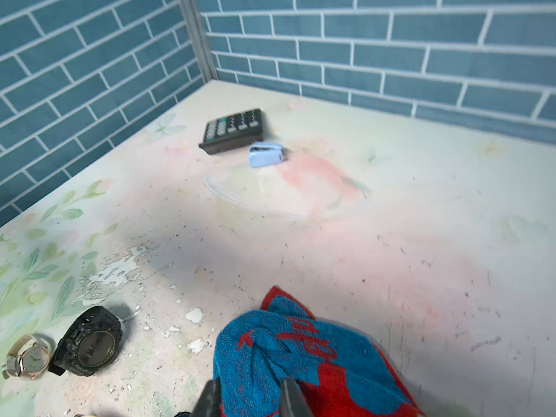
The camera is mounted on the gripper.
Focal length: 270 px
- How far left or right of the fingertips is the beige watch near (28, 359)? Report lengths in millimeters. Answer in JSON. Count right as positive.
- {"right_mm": -256}
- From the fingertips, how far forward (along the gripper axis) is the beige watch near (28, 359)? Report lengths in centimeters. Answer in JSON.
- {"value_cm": 15.8}
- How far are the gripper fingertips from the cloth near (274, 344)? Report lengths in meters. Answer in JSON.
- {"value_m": 0.158}
